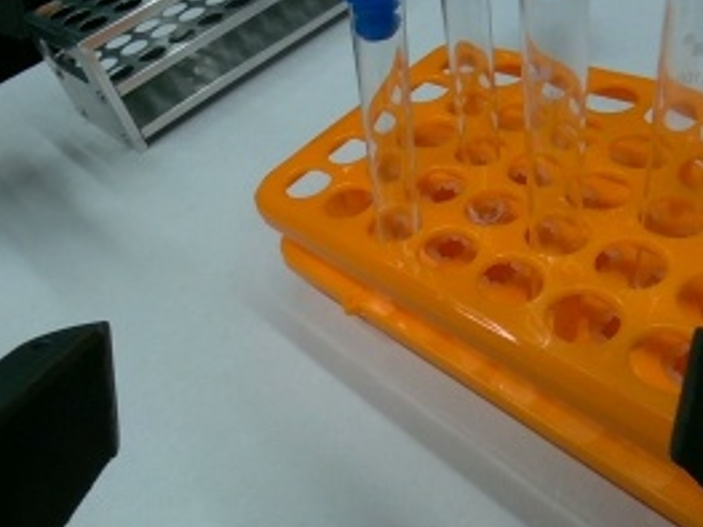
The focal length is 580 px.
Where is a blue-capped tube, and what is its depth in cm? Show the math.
Position in the image: (383, 127)
Edge pixels: (361, 110), (409, 107)
Size in the image = √((409 - 361)² + (110 - 107)²) = 48 px
Actual size ≈ 1.3 cm
Depth = focal length × actual size / size in the image = 580 × 1.3 / 48 = 15.7 cm
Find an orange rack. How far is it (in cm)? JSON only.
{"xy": [559, 333], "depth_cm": 14.9}
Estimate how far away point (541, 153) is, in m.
0.150
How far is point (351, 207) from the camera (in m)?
0.208
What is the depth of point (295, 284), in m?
0.253
